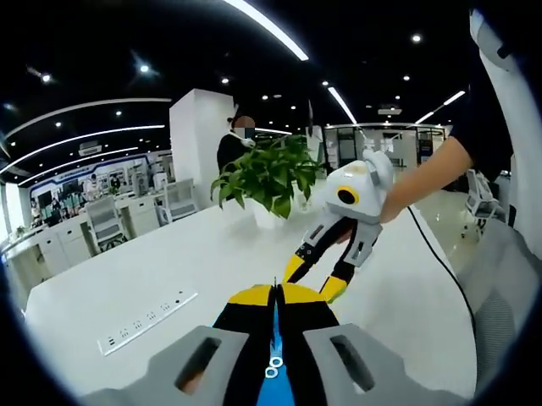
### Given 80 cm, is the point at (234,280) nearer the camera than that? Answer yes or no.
yes

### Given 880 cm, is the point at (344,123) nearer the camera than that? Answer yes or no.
yes

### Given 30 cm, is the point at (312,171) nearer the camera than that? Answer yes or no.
no

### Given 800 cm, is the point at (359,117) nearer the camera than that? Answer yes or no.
yes

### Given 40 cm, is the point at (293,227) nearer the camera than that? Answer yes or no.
no

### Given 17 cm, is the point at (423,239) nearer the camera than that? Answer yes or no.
no

